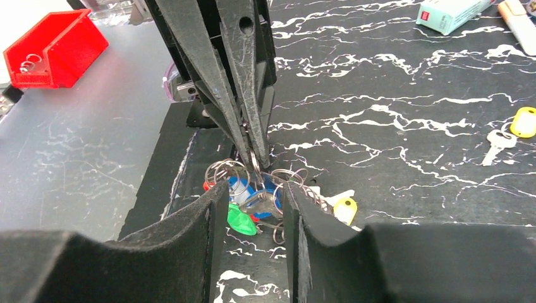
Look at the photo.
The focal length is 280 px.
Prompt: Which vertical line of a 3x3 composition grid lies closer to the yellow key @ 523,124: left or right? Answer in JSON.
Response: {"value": "right"}

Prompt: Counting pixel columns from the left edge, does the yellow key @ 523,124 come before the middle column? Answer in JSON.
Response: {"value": "no"}

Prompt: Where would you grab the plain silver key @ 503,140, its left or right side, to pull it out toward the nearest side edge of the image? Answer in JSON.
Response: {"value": "right"}

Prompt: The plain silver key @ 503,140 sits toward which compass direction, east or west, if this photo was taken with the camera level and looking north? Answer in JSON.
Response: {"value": "east"}

